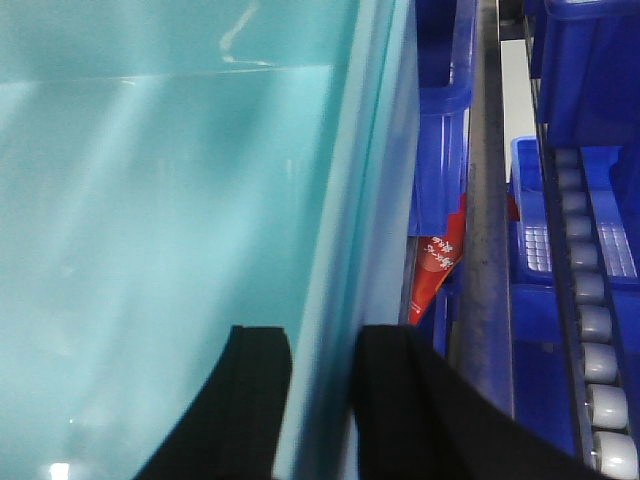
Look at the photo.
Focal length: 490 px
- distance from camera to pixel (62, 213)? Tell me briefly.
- The depth of pixel (62, 213) is 24.4 cm.
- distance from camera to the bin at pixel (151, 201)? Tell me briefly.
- The depth of the bin at pixel (151, 201) is 24.1 cm.
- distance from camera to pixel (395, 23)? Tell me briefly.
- The depth of pixel (395, 23) is 16.8 cm.
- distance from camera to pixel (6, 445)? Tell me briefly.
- The depth of pixel (6, 445) is 21.4 cm.
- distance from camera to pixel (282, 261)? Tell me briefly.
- The depth of pixel (282, 261) is 22.2 cm.
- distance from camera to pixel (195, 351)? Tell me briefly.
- The depth of pixel (195, 351) is 21.6 cm.
